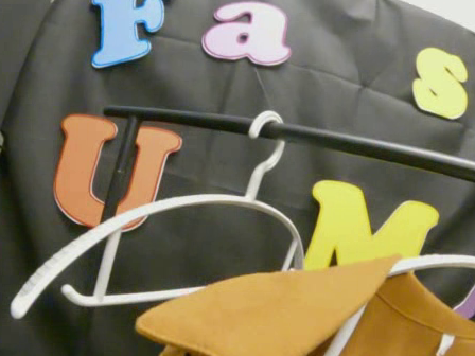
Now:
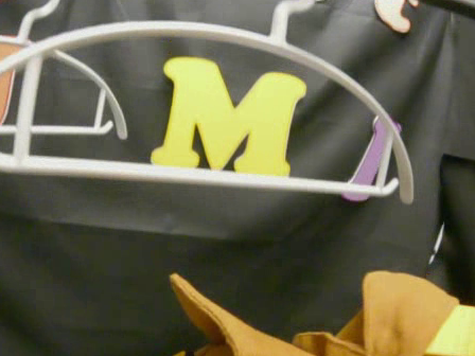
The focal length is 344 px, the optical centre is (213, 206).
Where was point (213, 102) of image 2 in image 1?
[354, 227]
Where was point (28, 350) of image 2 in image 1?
out of view
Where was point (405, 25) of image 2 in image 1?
out of view
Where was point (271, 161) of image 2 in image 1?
hidden
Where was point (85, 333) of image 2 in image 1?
out of view
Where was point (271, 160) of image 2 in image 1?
hidden
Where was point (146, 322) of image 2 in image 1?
out of view
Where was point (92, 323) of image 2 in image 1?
out of view
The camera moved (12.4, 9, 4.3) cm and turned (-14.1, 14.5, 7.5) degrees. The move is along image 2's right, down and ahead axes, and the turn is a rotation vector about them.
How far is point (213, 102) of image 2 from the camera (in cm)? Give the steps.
Match in image 1: (354, 227)
Lens distortion: too large to triangulate
Depth ≈ 72.2 cm
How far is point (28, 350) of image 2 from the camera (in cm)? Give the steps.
Match in image 1: out of view, so can't triangulate
Depth ≈ 85.3 cm
